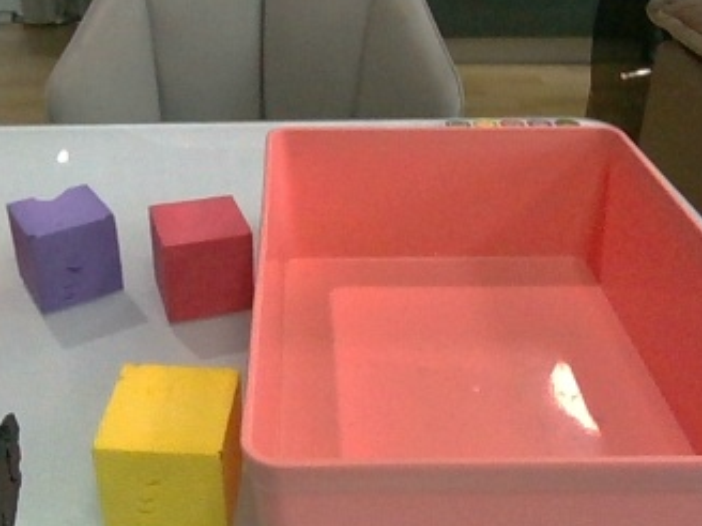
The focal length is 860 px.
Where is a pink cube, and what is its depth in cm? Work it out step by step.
Pixel: (204, 236)
Edge pixels: (196, 201), (211, 316)
Span in the image = sqrt((211 - 196)^2 + (316 - 201)^2) = 116 px
Physical span: about 7.9 cm
Distance = focal length * physical span / span in the image = 860 * 7.9 / 116 = 58.6 cm
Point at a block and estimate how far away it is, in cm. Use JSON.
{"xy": [165, 450], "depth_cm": 38.1}
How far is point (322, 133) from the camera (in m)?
0.59
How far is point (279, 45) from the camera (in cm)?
107.7
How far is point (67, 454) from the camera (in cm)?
47.1
